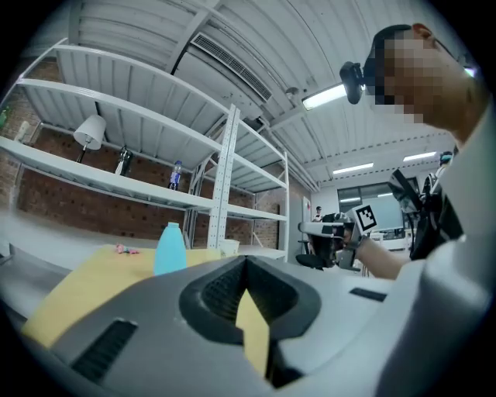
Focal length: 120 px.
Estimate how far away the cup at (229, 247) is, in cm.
43.8
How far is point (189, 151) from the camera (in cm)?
89.0
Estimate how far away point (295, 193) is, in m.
3.530
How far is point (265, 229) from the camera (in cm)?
217.2
